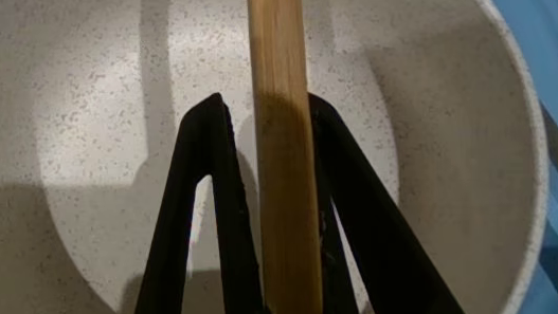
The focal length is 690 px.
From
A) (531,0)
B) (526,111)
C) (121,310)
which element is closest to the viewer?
(526,111)

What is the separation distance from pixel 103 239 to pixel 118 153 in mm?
22

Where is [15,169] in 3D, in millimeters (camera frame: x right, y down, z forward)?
(-62, 3, 155)

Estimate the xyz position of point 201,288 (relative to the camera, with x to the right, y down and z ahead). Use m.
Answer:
(-0.019, 0.031, 0.163)

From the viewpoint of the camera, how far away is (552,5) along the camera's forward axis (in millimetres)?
192

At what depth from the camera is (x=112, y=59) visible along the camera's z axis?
0.566ft

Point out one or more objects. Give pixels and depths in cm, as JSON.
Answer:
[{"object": "cream speckled bowl", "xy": [49, 123], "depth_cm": 16.6}]

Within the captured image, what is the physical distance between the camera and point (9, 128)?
5.96 inches

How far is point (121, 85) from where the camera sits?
0.174 meters

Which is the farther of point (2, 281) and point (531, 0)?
point (531, 0)

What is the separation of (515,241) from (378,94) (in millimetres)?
59

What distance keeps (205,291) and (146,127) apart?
4.4 centimetres

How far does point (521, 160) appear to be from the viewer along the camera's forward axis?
0.132 meters

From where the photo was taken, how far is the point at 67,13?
0.506 feet

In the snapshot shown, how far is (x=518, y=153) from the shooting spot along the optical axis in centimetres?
13.4

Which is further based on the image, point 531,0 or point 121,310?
point 531,0

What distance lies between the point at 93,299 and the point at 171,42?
6.8 cm

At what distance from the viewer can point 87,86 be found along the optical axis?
17.1 centimetres
